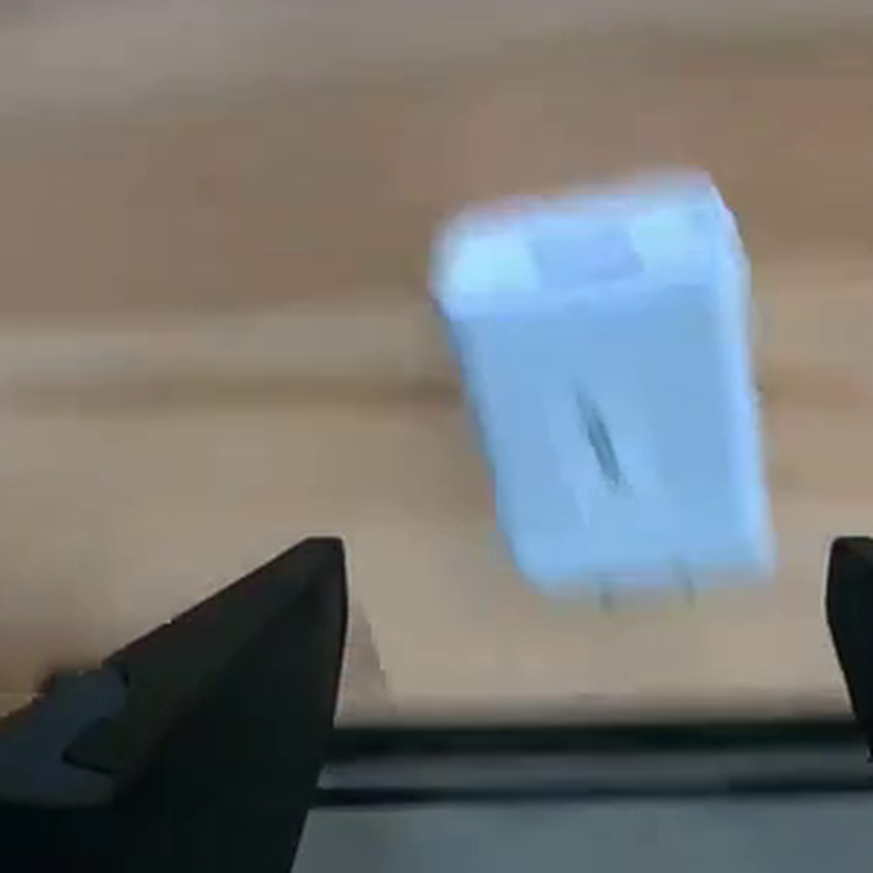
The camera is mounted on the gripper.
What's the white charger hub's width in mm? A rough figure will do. 34
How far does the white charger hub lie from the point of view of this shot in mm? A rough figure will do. 108
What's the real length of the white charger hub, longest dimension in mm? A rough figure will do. 55
